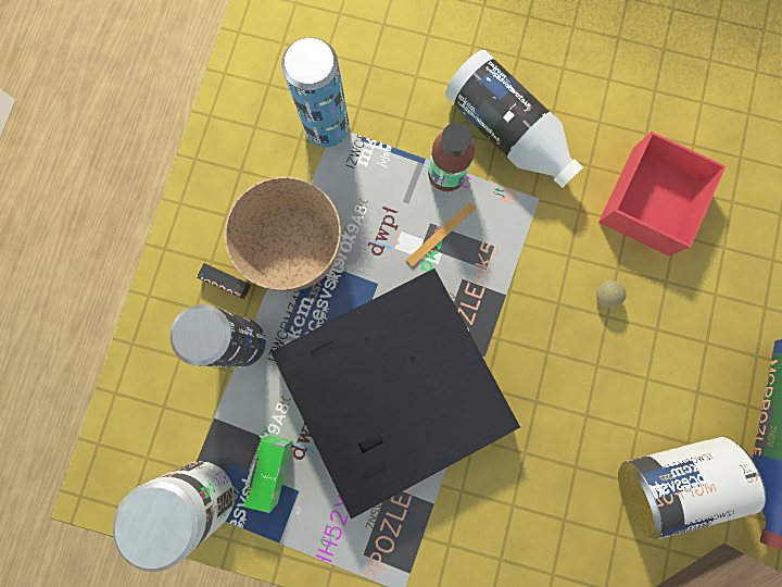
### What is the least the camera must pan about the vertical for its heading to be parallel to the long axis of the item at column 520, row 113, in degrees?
Approximately 42°.

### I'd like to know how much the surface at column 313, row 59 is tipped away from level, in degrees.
Approximately 0°.

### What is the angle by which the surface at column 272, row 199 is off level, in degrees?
Approximately 79°.

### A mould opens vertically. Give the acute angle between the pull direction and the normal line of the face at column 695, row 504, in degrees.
Approximately 8°.

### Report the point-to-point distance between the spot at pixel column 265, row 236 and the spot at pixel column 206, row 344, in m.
Approximately 0.183 m.

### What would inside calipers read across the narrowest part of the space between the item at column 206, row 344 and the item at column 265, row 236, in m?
Approximately 0.036 m.

